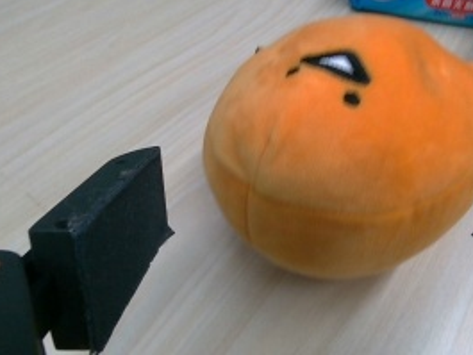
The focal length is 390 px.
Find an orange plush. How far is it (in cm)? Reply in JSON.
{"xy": [352, 127], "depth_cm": 12.9}
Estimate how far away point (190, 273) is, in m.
0.197
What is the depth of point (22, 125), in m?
0.261
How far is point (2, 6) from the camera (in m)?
0.361
